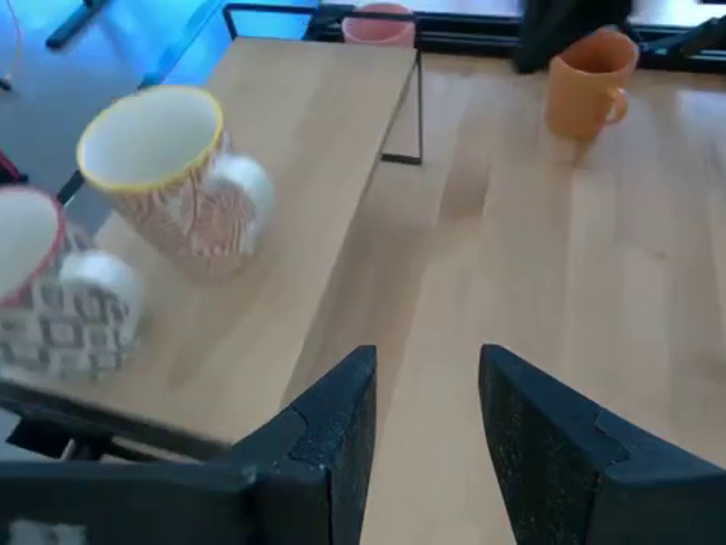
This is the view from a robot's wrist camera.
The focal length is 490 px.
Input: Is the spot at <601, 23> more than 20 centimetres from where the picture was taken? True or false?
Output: True.
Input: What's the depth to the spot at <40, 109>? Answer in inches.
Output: 81.2 inches.
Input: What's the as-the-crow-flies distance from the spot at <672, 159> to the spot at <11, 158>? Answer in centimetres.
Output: 218.0 centimetres.
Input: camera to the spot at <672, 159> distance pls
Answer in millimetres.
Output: 564 millimetres.
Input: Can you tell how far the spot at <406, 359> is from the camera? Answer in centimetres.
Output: 46.1 centimetres.
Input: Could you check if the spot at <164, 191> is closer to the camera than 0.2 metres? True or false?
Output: False.
